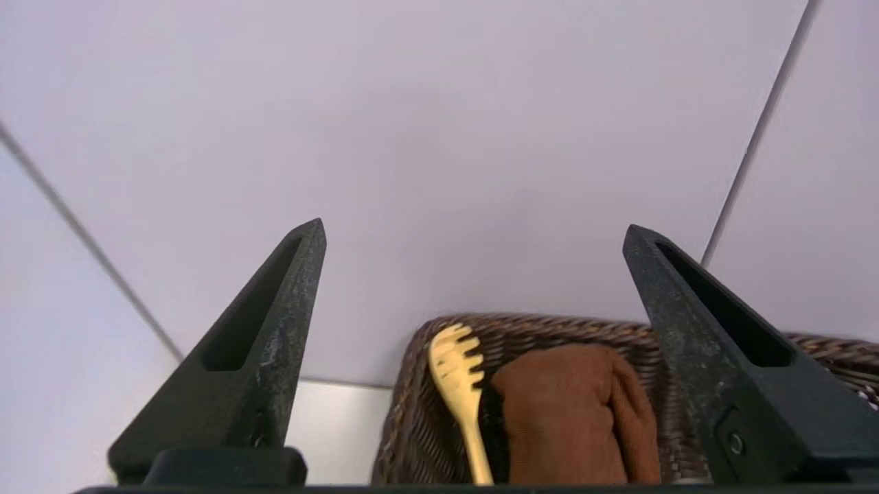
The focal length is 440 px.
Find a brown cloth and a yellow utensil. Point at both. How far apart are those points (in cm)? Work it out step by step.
Brown cloth: pixel (578, 412), depth ≈ 23.7 cm
Yellow utensil: pixel (453, 364), depth ≈ 27.5 cm
Offset across the image ≈ 6.8 cm
Depth offset = 27.5 − 23.7 = 3.8 cm
Distance = √(offset across the image² + depth offset²) = √(6.8² + 3.8²) = 7.8 cm
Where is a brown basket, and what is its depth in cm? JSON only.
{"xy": [422, 457], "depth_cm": 28.4}
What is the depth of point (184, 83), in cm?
22.4
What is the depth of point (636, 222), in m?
0.243
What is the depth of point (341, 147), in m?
0.238
